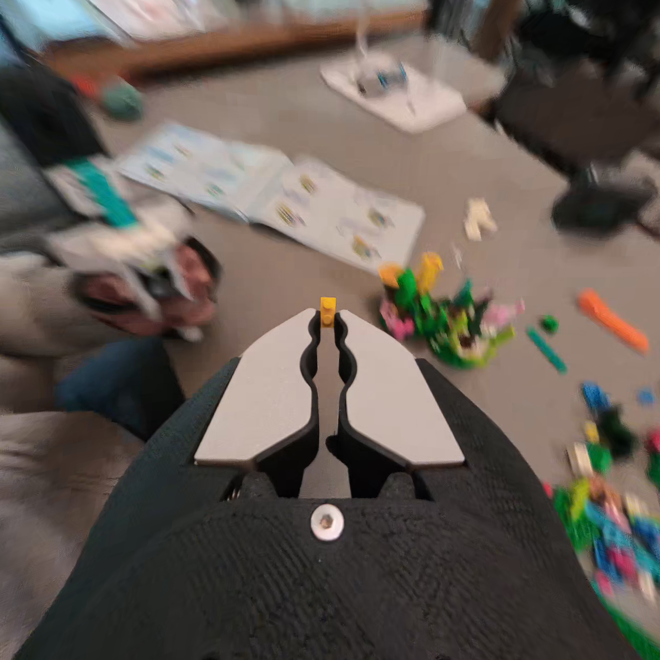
Of the small yellow plate seen at column 328, row 310 and the open instruction booklet seen at column 285, row 200, the one nearer the lens is the small yellow plate.
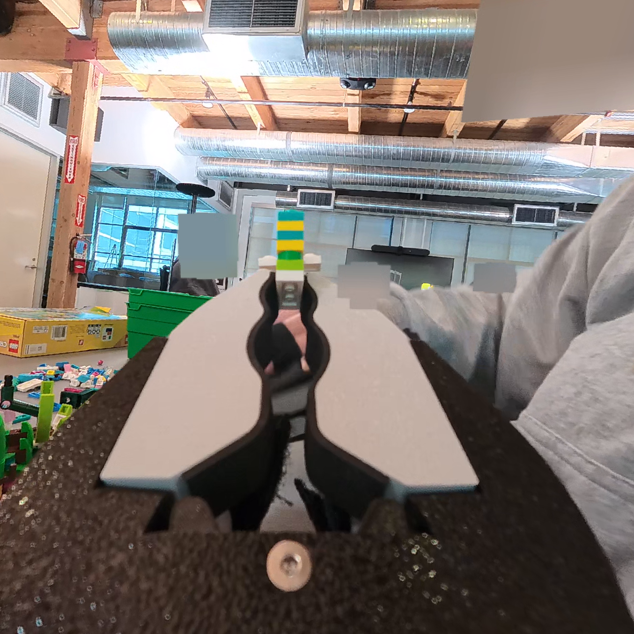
Of the yellow box seen at column 30, row 328 and the spot at pixel column 351, row 325, the one nearer the lens is the spot at pixel column 351, row 325.
